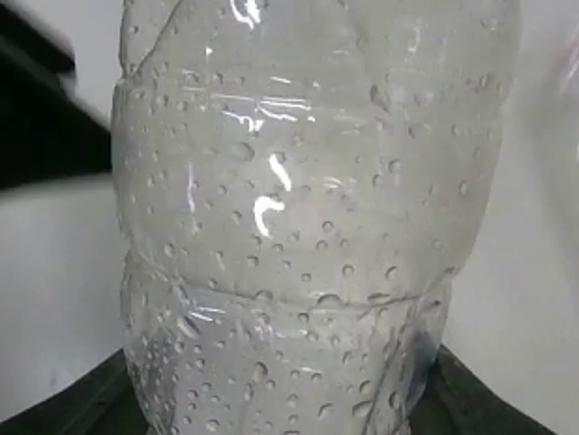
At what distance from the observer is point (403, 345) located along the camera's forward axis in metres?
0.122

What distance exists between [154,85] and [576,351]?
0.289m

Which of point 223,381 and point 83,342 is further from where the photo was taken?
point 83,342

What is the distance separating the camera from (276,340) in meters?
0.114

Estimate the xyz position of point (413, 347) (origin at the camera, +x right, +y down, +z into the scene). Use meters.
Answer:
(0.021, 0.022, 0.124)

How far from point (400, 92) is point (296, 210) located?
25 millimetres

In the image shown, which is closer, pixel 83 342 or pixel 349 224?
pixel 349 224

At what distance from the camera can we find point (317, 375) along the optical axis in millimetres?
115

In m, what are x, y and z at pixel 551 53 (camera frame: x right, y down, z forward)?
(0.139, -0.087, 0.389)

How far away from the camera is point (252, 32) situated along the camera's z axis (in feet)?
0.368

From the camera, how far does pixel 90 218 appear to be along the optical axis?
412 mm

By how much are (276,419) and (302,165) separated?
0.134ft

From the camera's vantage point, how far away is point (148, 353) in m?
0.123

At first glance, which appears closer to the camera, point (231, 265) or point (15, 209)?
point (231, 265)

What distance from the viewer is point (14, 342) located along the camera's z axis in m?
0.398

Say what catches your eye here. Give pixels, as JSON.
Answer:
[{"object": "droplet-fogged clear bottle", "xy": [300, 184]}]

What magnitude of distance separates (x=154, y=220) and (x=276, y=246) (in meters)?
0.020

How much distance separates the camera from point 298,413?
0.383 ft
